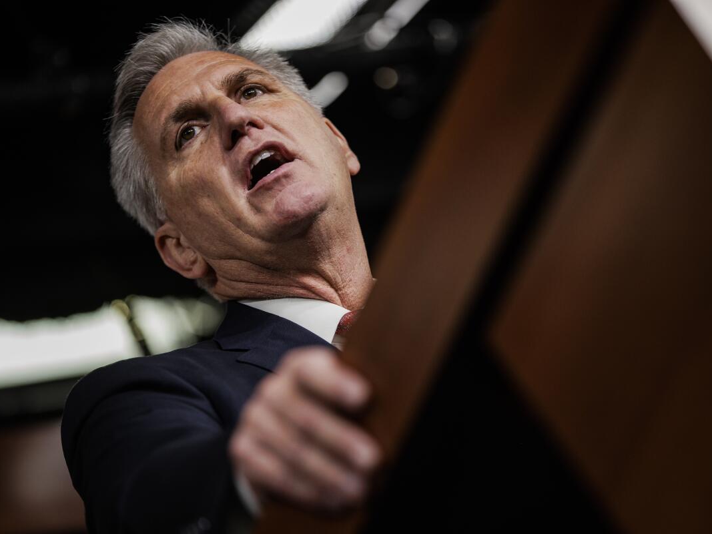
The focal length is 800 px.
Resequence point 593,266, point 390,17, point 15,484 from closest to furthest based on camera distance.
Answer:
point 593,266
point 390,17
point 15,484

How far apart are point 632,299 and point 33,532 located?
4389 mm

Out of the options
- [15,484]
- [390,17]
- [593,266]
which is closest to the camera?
[593,266]

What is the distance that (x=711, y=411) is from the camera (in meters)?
0.41

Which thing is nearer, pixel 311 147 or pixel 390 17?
pixel 311 147

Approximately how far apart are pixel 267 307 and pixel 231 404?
42 centimetres

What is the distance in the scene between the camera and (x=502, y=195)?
1.51ft

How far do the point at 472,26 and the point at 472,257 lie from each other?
125 inches

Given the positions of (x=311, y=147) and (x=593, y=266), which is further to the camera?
(x=311, y=147)

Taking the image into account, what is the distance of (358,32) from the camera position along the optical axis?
3418 millimetres

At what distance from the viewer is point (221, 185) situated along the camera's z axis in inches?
58.1

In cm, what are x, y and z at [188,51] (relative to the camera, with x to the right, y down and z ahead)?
(-39, -50, 186)

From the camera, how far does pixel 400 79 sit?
3672mm

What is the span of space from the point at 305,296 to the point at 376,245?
3.14 meters

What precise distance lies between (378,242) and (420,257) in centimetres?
406

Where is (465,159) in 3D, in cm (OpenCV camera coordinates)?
(7, -7, 50)

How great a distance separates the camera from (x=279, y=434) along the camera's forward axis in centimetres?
53

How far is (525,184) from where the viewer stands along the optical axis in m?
0.46

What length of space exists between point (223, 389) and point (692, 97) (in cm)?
79

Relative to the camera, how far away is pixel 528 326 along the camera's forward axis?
46cm

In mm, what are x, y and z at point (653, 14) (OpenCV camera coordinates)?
(164, -139, 440)

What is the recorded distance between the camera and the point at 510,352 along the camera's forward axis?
1.55ft

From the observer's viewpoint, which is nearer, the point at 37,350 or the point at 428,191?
the point at 428,191
